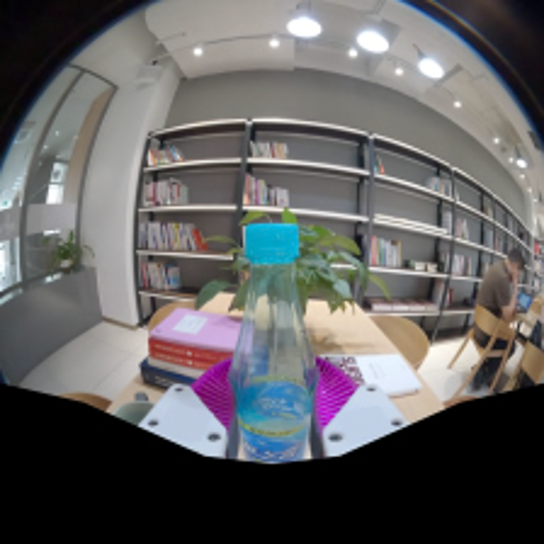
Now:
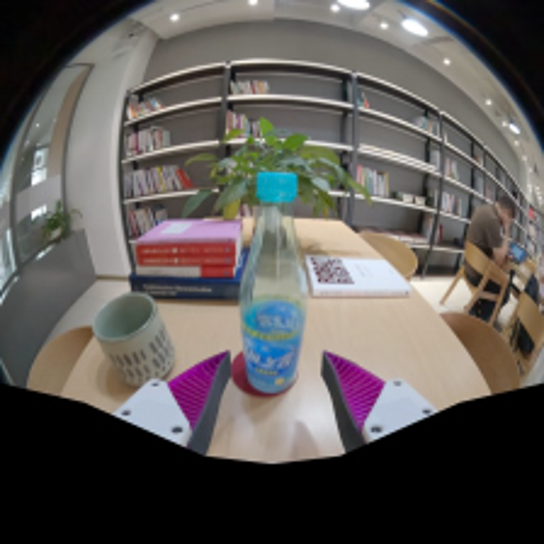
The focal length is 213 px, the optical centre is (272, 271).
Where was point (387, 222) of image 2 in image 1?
[398, 291]
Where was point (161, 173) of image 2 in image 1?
[177, 230]
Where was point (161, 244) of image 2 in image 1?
[176, 343]
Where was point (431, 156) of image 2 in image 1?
[442, 218]
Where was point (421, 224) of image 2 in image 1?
[431, 290]
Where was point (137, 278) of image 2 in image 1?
[148, 367]
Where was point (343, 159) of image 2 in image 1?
[358, 229]
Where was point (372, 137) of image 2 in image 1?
[387, 205]
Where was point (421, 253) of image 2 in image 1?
[431, 321]
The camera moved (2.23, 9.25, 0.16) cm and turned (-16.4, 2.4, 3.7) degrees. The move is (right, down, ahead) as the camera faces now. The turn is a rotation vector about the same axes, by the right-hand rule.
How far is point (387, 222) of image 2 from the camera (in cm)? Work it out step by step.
Same point in image 1: (398, 291)
Lens distortion: too large to triangulate
Depth by eye ≈ 209.0 cm
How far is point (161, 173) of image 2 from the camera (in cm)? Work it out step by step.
Same point in image 1: (177, 230)
Lens distortion: too large to triangulate
Depth by eye ≈ 162.3 cm
